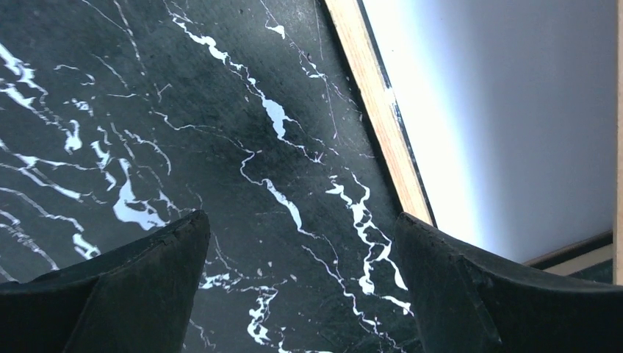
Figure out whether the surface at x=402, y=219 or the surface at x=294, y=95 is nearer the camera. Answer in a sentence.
Of the surface at x=294, y=95 and the surface at x=402, y=219, the one in front from the camera's view is the surface at x=402, y=219.
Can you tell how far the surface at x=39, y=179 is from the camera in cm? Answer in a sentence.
The surface at x=39, y=179 has a depth from the camera of 21.8cm.
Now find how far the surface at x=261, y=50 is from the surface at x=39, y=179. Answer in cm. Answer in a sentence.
distance from the surface at x=39, y=179 to the surface at x=261, y=50 is roughly 17.9cm
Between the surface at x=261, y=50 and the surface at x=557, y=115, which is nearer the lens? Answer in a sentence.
Between the surface at x=557, y=115 and the surface at x=261, y=50, the one more in the foreground is the surface at x=261, y=50.
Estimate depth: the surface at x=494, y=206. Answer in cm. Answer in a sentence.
Measured from the camera, the surface at x=494, y=206 is 25.3cm away.
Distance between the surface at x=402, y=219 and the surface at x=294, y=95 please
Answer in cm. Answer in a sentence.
The distance separating the surface at x=402, y=219 and the surface at x=294, y=95 is roughly 11.4cm.
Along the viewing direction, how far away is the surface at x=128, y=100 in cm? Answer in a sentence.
The distance from the camera to the surface at x=128, y=100 is 20.4cm.
